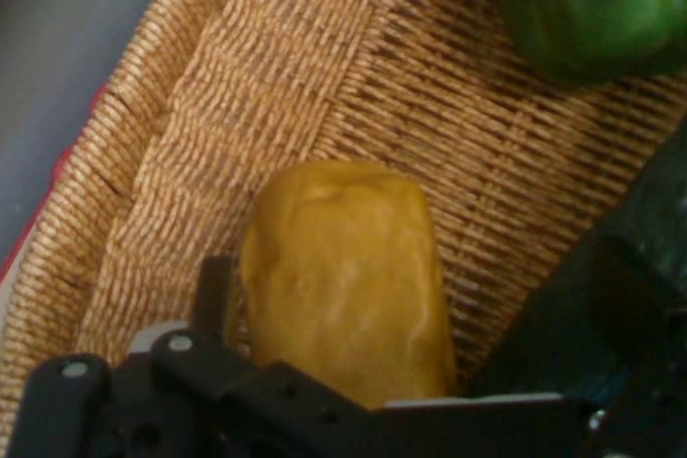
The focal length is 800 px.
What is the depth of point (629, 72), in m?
0.244
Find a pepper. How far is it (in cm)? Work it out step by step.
Pixel: (338, 254)
Opposite edges: (247, 298), (440, 270)
Span in pixels = √((440 − 247)² + (298 − 270)²) = 195 px
Actual span ≈ 5.4 cm
Depth = focal length × actual span / span in pixels = 800 × 5.4 / 195 = 22.2 cm
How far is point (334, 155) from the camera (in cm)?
27.4
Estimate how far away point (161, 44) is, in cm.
23.8
